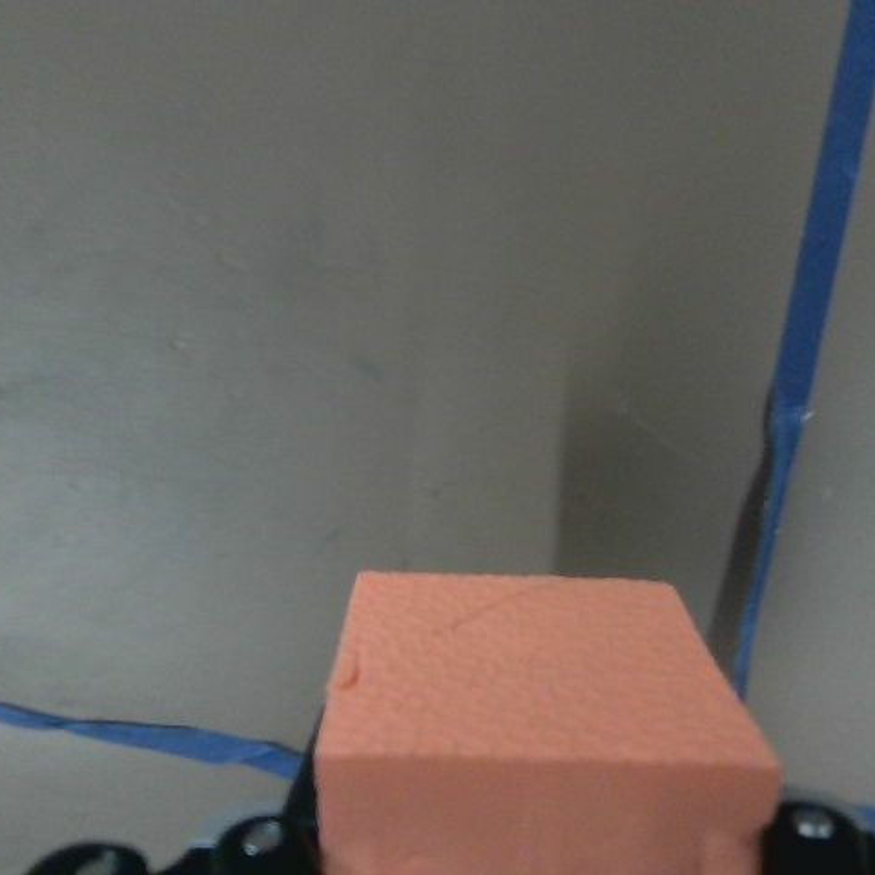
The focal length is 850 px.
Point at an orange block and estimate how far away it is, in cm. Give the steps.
Position in the image: (522, 724)
Edges: (323, 723), (753, 723)
Apparent span = 753 − 323 = 430 px
True span ≈ 5.6 cm
Distance from the camera = focal length × true span / apparent span = 850 × 5.6 / 430 = 11.1 cm
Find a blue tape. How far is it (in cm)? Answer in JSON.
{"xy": [790, 365], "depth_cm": 21.3}
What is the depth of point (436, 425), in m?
0.220
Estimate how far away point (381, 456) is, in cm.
22.3
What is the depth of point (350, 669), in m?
0.121
